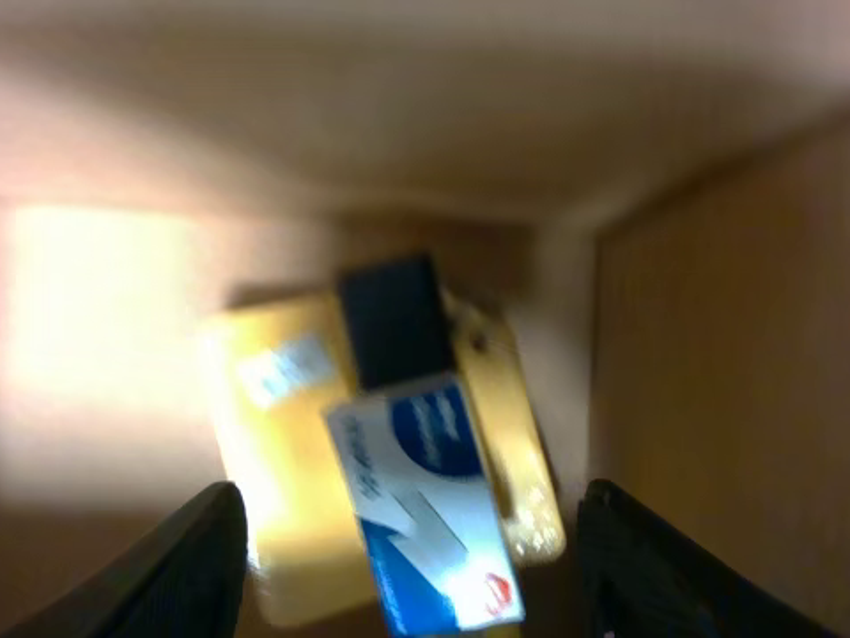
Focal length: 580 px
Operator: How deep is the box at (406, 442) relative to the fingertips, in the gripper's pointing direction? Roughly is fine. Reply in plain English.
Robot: Along where the gripper points, the separation between its tips and the box at (406, 442) is 1 inch.
